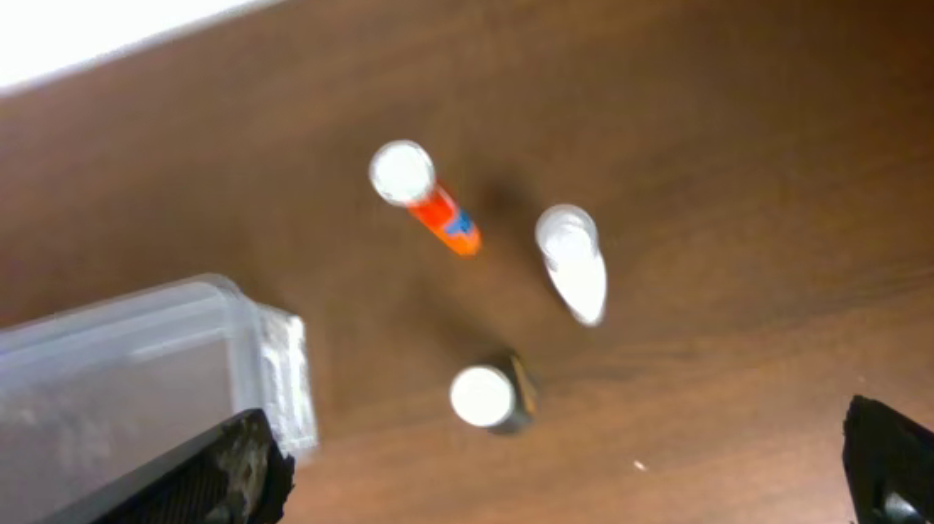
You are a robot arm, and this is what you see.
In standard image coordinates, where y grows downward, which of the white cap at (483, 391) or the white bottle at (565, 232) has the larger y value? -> the white cap
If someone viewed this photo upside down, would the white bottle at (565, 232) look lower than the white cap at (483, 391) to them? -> yes
